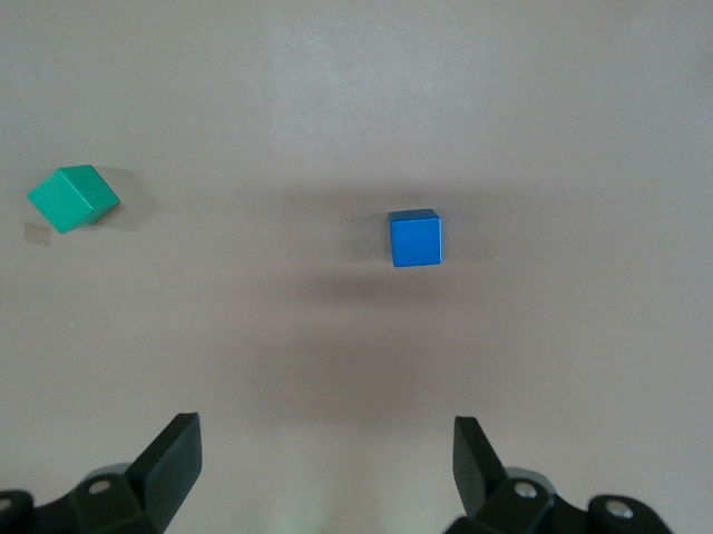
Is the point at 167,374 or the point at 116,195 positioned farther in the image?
the point at 167,374

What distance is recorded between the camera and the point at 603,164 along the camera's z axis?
0.453 m

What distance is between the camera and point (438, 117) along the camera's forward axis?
1.450 ft

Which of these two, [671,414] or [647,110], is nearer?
[647,110]

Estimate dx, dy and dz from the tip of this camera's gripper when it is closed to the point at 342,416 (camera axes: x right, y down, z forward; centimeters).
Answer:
(-1.1, 13.2, 39.4)

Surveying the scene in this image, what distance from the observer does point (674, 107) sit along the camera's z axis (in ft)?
1.422

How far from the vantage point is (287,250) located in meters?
0.491

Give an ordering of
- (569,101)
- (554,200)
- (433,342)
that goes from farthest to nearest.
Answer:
(433,342)
(554,200)
(569,101)

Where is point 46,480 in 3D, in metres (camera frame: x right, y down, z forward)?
(-0.442, 0.298, 0.603)

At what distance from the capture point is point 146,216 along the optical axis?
482mm

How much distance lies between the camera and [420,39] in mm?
420

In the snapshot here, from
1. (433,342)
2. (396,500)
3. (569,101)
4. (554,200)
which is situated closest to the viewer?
(569,101)

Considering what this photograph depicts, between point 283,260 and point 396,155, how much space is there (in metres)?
0.172

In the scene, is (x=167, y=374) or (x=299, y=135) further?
(x=167, y=374)

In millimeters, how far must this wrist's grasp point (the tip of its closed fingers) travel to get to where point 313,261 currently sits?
339

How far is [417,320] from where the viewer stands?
20.22 inches

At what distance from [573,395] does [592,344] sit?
0.073 meters

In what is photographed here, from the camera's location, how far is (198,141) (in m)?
0.455

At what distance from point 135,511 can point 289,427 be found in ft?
1.595

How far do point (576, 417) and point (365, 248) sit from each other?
0.352 meters

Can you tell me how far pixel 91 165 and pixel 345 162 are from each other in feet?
0.908

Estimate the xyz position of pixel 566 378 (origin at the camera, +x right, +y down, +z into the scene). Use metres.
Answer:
(0.258, 0.137, 0.533)

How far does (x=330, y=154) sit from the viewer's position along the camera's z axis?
0.456m

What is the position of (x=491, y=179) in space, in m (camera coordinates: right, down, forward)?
(0.141, -0.096, 0.460)

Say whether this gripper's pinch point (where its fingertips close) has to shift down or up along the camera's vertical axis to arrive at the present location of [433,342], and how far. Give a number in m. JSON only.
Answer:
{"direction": "down", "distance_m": 0.029}

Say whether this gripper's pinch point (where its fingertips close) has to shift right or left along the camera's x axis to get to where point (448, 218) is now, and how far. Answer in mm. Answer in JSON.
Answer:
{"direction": "right", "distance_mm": 109}

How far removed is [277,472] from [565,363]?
0.405m
